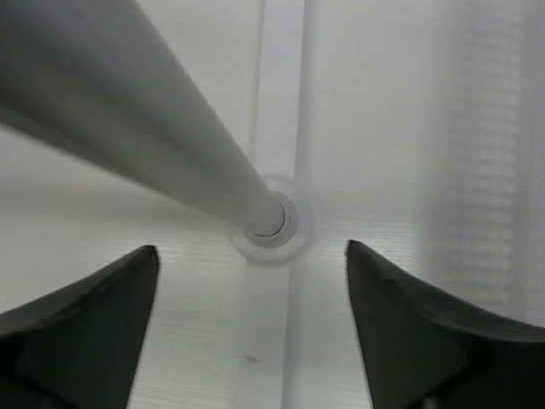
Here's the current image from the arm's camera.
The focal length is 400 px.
[request] distance from camera to the point at (349, 136)?
(a) 60.8 cm
(b) 27.7 cm
[reply] b
[request] distance from camera to the point at (202, 351)?
(a) 26.7 cm
(b) 12.4 cm
(c) 18.2 cm
(d) 8.5 cm
[reply] a
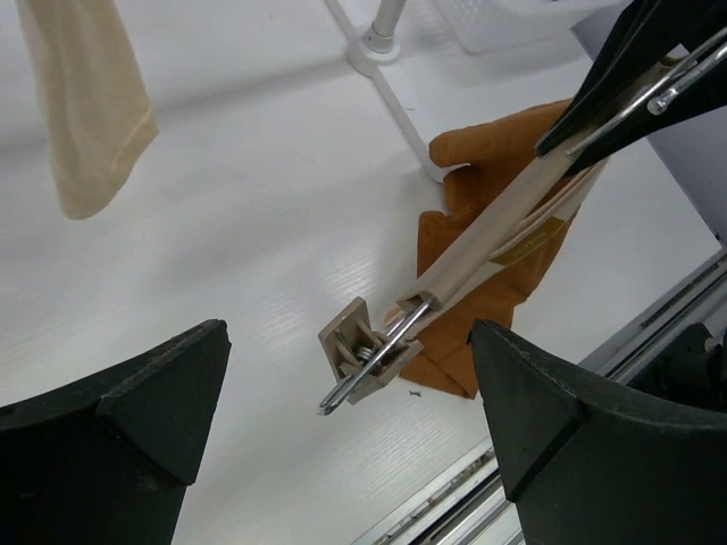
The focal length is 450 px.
[request] distance from camera to the point at (425, 376)?
(a) 192.0 cm
(b) 41.5 cm
(c) 19.3 cm
(d) 89.3 cm
[reply] b
[request] distance from camera to the point at (299, 73)?
(a) 48.2 cm
(b) 28.9 cm
(c) 80.2 cm
(d) 17.4 cm
[reply] a
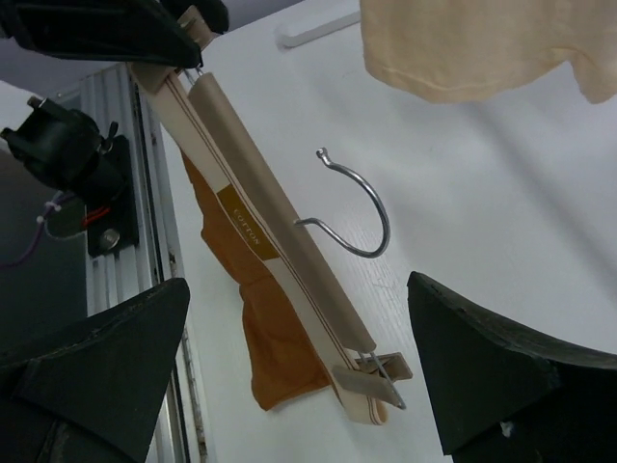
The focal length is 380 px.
[request] distance from camera to the point at (348, 326)?
(a) 35.4 cm
(b) 23.9 cm
[reply] b
[request] distance from camera to the point at (547, 31)?
(a) 60.6 cm
(b) 28.1 cm
[reply] b
